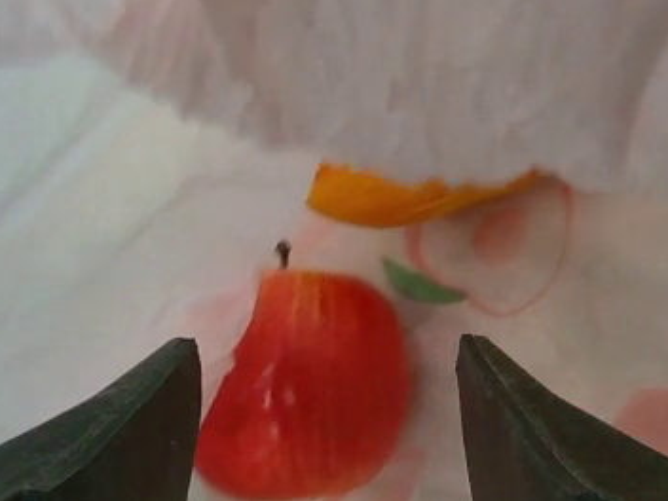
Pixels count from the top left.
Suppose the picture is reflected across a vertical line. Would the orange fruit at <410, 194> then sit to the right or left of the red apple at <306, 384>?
Left.
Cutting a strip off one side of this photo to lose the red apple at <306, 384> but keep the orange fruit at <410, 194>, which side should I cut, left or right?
Left.
